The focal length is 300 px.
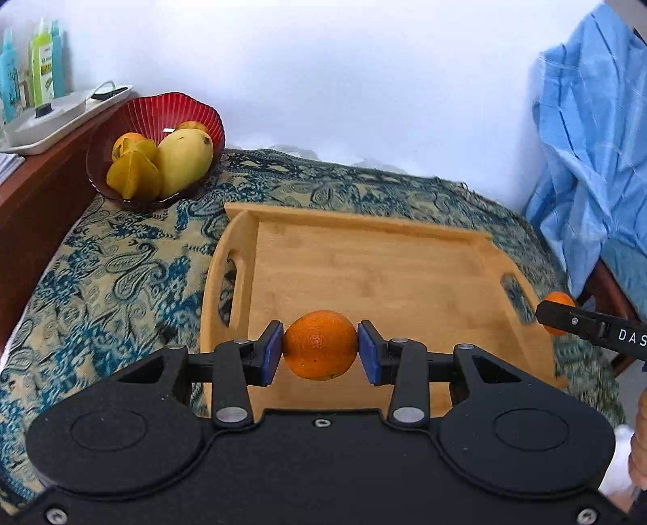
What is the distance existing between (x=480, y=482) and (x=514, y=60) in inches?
29.44

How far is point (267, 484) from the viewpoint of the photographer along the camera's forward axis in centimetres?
4.1

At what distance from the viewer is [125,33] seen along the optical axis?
0.389 m

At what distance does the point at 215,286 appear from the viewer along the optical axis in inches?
9.30

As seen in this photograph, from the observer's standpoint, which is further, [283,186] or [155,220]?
[283,186]

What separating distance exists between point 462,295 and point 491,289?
0.053 meters

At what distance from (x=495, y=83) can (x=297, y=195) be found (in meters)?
0.514

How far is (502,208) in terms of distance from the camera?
0.558 metres

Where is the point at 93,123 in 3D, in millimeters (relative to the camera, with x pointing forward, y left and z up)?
(351, 372, 214)

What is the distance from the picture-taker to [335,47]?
47.3 centimetres

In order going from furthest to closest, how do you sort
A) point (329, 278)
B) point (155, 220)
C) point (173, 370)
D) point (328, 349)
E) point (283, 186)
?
point (283, 186), point (155, 220), point (329, 278), point (328, 349), point (173, 370)

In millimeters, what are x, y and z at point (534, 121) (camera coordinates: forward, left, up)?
(529, -502, 315)

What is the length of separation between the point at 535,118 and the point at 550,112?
0.156ft

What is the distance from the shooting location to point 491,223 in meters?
0.503

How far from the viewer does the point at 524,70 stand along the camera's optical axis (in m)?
0.471

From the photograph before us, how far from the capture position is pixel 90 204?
14.91 inches

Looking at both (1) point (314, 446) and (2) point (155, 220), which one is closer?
(1) point (314, 446)
